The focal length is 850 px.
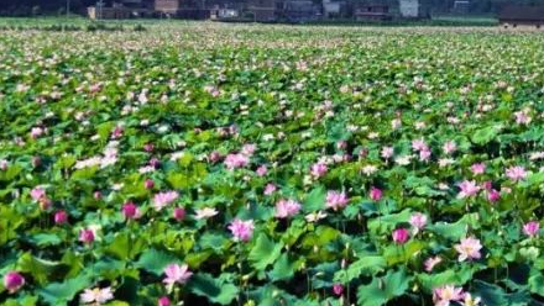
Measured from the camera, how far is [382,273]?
3.64m

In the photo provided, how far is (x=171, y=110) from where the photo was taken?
911 centimetres

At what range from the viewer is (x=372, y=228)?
4.33 metres

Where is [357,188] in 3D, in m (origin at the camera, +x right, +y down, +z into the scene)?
(0.55, 0.22, 5.34)

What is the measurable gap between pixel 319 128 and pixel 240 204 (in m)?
3.07

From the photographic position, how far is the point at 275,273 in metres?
3.68

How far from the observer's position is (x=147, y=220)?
4.60 metres

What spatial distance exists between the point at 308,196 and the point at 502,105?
5.18m

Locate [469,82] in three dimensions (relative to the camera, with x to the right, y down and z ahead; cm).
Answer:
(295, -106, 1245)

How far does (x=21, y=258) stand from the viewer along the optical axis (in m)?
3.73

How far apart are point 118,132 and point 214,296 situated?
419 centimetres

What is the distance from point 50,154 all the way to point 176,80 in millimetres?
6082

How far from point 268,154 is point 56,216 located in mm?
2324

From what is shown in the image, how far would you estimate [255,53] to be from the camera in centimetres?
1909

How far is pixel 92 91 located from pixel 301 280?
7.26 meters

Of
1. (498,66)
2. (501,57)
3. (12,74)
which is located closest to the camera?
(12,74)

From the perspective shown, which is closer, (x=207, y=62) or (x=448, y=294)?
(x=448, y=294)

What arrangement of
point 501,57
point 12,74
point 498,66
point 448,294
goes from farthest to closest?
point 501,57 → point 498,66 → point 12,74 → point 448,294

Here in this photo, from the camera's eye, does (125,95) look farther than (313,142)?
Yes

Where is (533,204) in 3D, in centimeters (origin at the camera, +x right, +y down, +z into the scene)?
(153, 30, 483)

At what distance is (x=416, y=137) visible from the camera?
7.38 metres

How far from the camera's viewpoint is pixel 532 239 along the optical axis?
13.3 feet

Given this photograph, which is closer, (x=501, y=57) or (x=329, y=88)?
(x=329, y=88)
